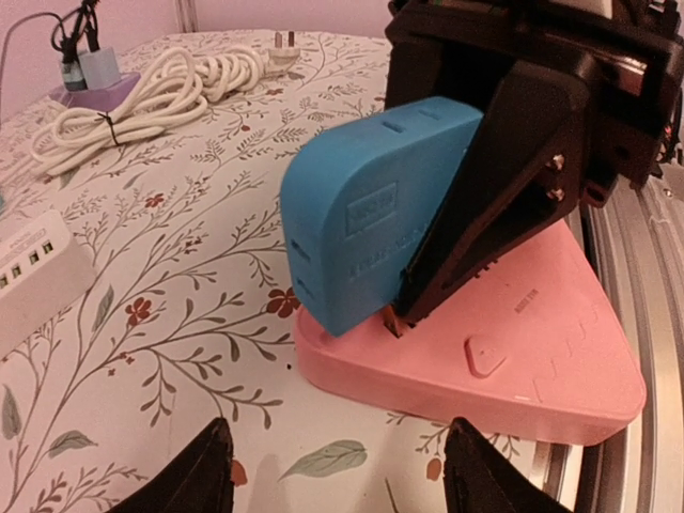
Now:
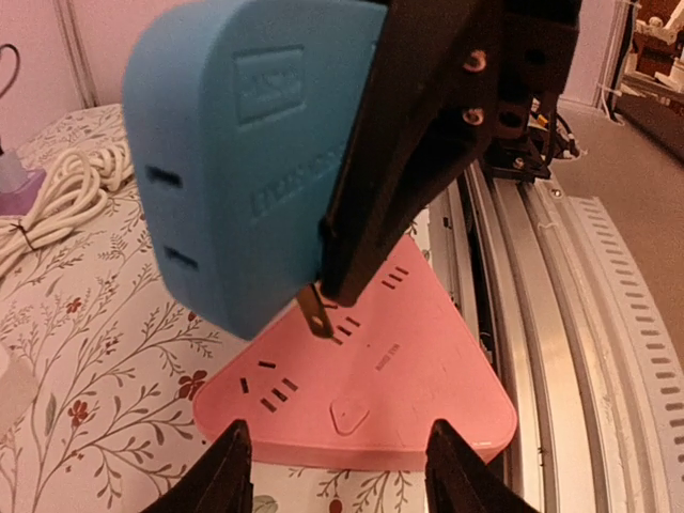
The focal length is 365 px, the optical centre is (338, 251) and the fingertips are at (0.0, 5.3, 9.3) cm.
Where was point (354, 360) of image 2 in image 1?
[492, 296]
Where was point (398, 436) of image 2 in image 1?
[535, 389]
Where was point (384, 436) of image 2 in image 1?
[521, 386]
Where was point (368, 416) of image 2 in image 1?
[505, 360]
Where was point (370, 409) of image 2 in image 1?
[508, 353]
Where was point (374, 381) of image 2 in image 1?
[513, 323]
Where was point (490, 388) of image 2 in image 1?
[622, 357]
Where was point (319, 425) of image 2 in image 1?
[450, 362]
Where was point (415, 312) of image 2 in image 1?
[553, 262]
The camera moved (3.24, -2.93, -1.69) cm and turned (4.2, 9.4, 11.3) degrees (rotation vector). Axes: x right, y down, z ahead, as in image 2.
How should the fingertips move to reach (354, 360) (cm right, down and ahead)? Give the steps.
Same point in image 1: (492, 296)
Lens distortion: too large to triangulate
Estimated depth ≈ 15.0 cm
Right of the camera = (x − centre x) × depth / focal length = (354 − 338) × 15.0 / 365 = 0.7 cm
Down from the camera = (y − centre y) × depth / focal length = (360 − 251) × 15.0 / 365 = 4.5 cm
From the fingertips = (right, down, depth) − fingertips = (0.7, 4.5, 15.0) − (0.0, 5.3, 9.3) = (0.7, -0.8, 5.7) cm
Is that point where the fingertips would close? no
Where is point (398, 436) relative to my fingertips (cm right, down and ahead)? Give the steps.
Same point in image 1: (535, 389)
Lens distortion: too large to triangulate
Estimated depth ≈ 12.5 cm
Right of the camera ≈ 2.3 cm
Down from the camera ≈ 7.0 cm
From the fingertips = (right, down, depth) − fingertips = (2.3, 7.0, 12.5) − (0.0, 5.3, 9.3) = (2.3, 1.7, 3.2) cm
Is that point where the fingertips would close? no
